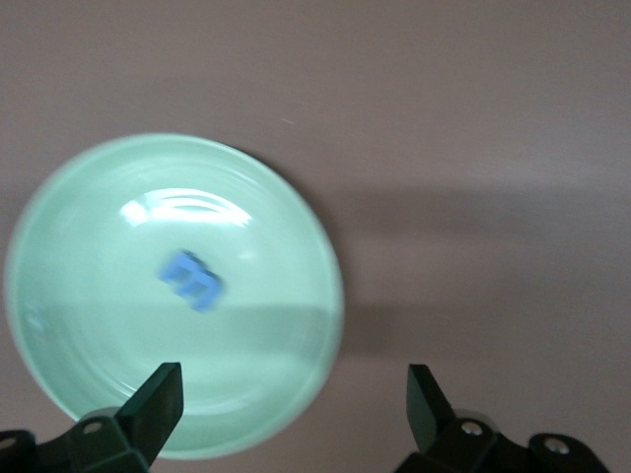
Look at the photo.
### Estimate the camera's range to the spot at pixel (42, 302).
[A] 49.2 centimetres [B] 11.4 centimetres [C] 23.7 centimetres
[C]

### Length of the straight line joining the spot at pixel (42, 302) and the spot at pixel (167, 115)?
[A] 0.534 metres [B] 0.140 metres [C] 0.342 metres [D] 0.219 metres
[B]

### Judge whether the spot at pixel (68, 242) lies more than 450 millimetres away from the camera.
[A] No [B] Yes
[A]

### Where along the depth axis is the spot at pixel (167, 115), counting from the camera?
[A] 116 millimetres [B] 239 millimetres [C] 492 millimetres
[B]

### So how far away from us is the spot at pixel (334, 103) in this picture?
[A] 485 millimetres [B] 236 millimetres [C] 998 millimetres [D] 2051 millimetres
[B]

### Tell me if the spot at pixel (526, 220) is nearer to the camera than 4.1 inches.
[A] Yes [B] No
[B]

